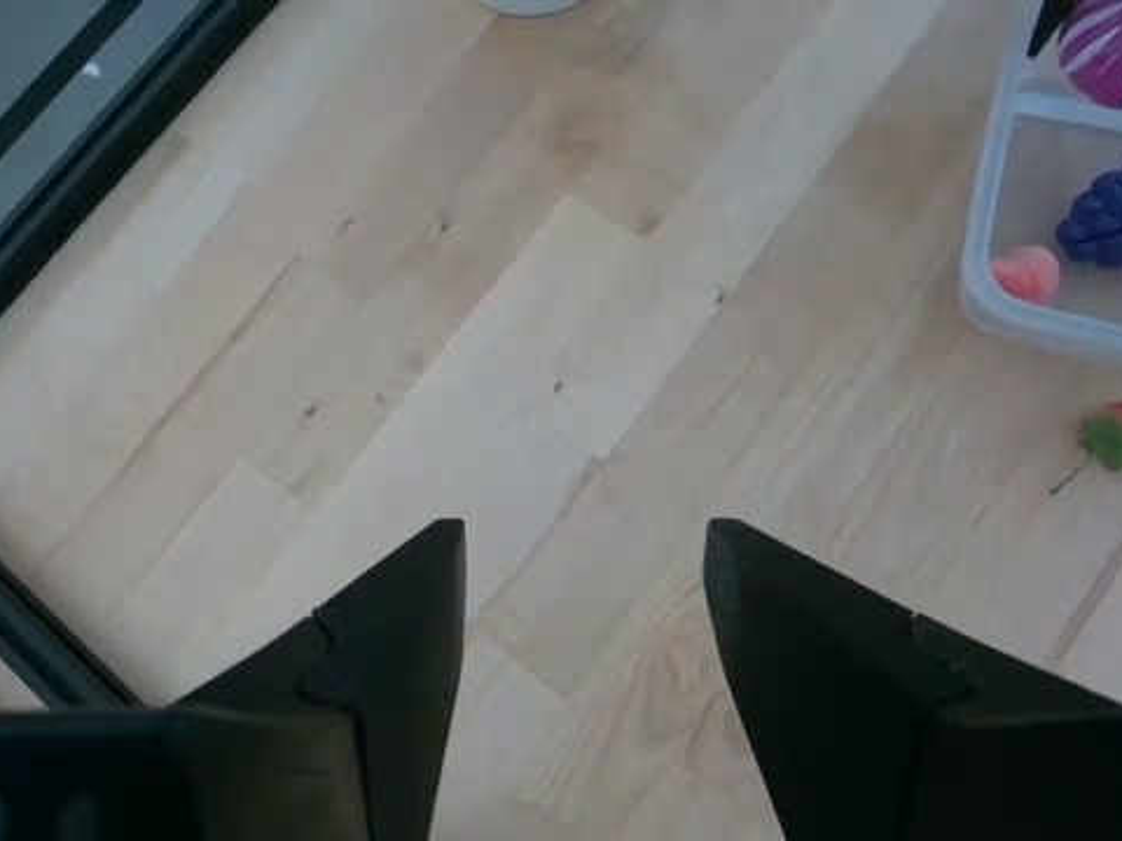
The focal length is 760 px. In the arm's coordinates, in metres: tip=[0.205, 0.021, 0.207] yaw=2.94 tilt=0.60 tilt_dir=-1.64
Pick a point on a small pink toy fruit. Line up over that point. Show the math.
Small pink toy fruit: at (1027, 272)
Spot straight below the gripper: (594, 597)
Gap right in the picture ≈ 0.178 m
Gap up in the picture ≈ 0.127 m
Picture right, in the arm's axes = (cos(yaw), sin(yaw)) = (cos(2.94), sin(2.94)) = (-0.980, 0.200)
Picture up, in the arm's axes = (-sin(yaw), cos(yaw)) = (-0.200, -0.980)
Move = gap right × picture right + gap up × picture up = 0.178 × (-0.980, 0.200) + 0.127 × (-0.200, -0.980) = (-0.200, -0.089) m
Target = tip + move = (0.205, 0.021) + (-0.200, -0.089) = (0.005, -0.068) m
Distance to move = √((-0.200)² + (-0.089)²) = 0.219 m
Lined up already (within 0.02 m)? 0.219 ≥ 0.02, so no
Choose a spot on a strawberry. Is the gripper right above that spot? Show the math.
Strawberry: at (1116, 431)
Spot straight below the gripper: (594, 597)
Gap right in the picture ≈ 0.208 m
Gap up in the picture ≈ 0.063 m
Picture right, in the arm's axes = (cos(yaw), sin(yaw)) = (cos(2.94), sin(2.94)) = (-0.980, 0.200)
Picture up, in the arm's axes = (-sin(yaw), cos(yaw)) = (-0.200, -0.980)
Move = gap right × picture right + gap up × picture up = 0.208 × (-0.980, 0.200) + 0.063 × (-0.200, -0.980) = (-0.216, -0.020) m
Target = tip + move = (0.205, 0.021) + (-0.216, -0.020) = (-0.011, 0.001) m
Distance to move = √((-0.216)² + (-0.020)²) = 0.217 m
Lined up (within 0.02 m)? 0.217 ≥ 0.02, so no
